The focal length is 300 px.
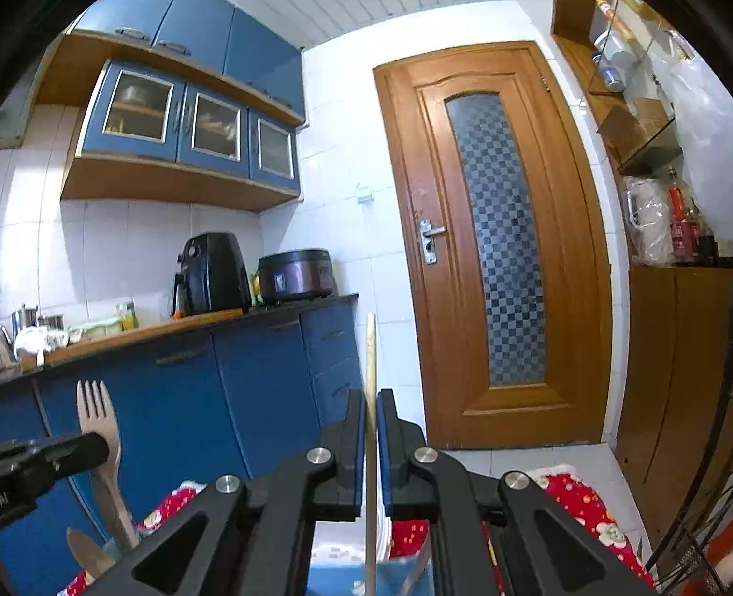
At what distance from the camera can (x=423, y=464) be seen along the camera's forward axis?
0.072 m

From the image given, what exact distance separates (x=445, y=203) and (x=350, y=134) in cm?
60.1

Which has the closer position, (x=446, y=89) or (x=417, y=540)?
(x=417, y=540)

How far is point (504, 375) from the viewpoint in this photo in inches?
44.19

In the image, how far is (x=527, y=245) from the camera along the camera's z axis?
1.050m

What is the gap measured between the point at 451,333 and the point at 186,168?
1201mm

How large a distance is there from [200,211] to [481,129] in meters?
1.298

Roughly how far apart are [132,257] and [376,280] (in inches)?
41.20

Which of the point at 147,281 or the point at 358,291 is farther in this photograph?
the point at 358,291

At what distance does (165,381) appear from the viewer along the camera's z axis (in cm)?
52.1

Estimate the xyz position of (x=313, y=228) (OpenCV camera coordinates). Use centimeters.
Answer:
(-26.3, -34.7, 143.4)

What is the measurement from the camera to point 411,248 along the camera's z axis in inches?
48.30

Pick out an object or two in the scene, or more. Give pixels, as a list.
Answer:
- flat wooden fork (98, 423)
- thin round chopstick (371, 355)

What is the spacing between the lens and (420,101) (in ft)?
3.733

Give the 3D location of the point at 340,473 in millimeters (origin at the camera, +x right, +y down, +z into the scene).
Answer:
(-7, 47, 70)

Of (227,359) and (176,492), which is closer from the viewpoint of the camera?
(176,492)

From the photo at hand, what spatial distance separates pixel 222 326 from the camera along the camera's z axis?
69.7 cm

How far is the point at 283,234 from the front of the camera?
4.938 feet
